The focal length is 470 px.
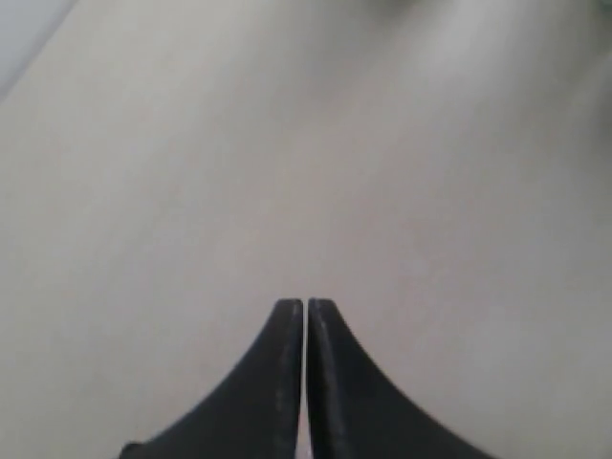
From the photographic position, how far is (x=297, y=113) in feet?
1.594

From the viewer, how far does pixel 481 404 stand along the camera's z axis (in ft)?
1.304

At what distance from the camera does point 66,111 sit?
0.514 m

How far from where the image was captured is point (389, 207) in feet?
1.474

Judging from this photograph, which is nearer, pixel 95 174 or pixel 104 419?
pixel 104 419

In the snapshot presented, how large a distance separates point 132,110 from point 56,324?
228 mm

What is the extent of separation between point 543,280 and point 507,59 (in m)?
0.221

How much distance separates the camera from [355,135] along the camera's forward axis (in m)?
0.473

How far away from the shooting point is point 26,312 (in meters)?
0.457

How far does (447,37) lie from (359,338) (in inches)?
12.50

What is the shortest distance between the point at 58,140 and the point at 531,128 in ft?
1.580

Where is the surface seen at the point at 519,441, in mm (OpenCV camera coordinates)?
(176, 190, 388)

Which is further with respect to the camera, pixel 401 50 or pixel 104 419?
pixel 401 50

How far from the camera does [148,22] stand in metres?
0.535

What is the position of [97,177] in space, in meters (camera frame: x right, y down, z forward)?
(-0.214, -0.032, 0.489)

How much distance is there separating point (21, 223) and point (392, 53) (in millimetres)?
419

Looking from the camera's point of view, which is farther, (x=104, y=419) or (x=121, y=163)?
(x=121, y=163)

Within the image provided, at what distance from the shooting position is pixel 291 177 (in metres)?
0.467

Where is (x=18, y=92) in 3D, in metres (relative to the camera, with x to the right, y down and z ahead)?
(-0.317, -0.129, 0.527)

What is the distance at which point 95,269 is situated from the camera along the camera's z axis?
462 millimetres

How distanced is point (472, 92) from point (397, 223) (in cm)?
15.5
